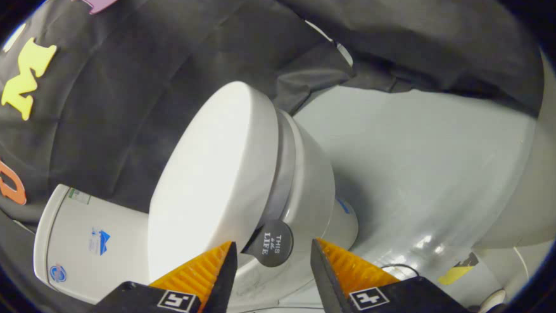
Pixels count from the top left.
### What's the camera depth reading for the black cloth wall near [149, 78]?
about 0.605 meters

### What's the camera depth reading for the point at [299, 73]?
about 0.720 meters

### What's the camera depth reading for the point at [187, 104]?
about 0.744 meters

### What's the camera depth reading for the point at [322, 68]?
about 0.663 meters

### What's the camera depth reading for the point at [145, 266]?
about 0.339 meters

